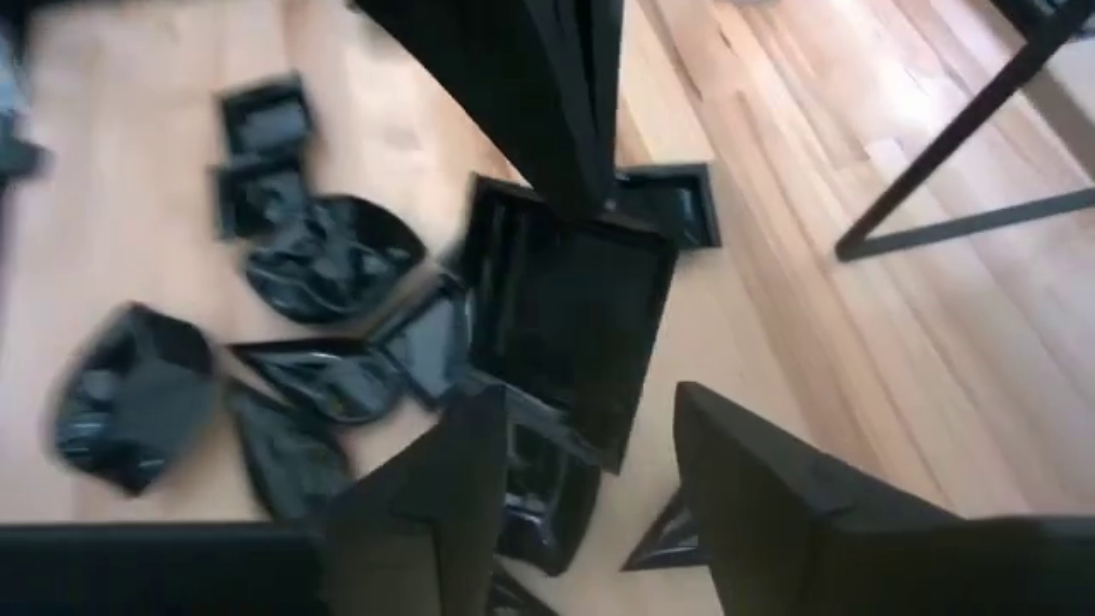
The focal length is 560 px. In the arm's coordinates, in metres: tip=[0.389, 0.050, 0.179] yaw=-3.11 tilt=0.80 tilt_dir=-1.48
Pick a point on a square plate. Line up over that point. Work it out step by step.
Square plate: pixel (574, 325)
Spot straight below the gripper: (594, 440)
Offset right in the picture ~ -0.005 m
Offset up in the picture ~ 0.026 m
Picture right, in the arm's axes = (cos(yaw), sin(yaw)) = (cos(-3.11), sin(-3.11)) = (-1.000, -0.032)
Picture up, in the arm's axes = (-sin(yaw), cos(yaw)) = (0.032, -1.000)
Move = offset right * picture right + offset up * picture up = -0.005 * (-1.000, -0.032) + 0.026 * (0.032, -1.000) = (0.006, -0.026) m
Target = tip + move = (0.389, 0.050) + (0.006, -0.026) = (0.395, 0.024) m
Length of the move = sqrt(0.006**2 + (-0.026)**2) = 0.027 m
Lined up already (within 0.02 m)? 0.027 >= 0.02, so no
